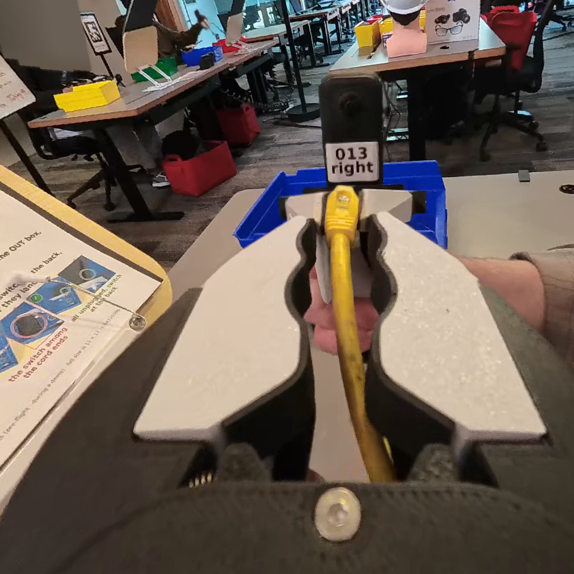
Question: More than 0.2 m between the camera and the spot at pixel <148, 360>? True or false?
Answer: false

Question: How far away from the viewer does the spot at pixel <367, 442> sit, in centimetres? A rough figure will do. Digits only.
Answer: 10

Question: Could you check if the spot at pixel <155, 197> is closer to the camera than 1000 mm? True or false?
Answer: false

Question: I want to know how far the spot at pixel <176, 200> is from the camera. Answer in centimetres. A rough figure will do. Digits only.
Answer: 285

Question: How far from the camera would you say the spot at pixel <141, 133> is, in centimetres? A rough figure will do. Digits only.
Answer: 288

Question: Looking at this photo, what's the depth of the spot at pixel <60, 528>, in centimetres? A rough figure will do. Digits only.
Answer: 6

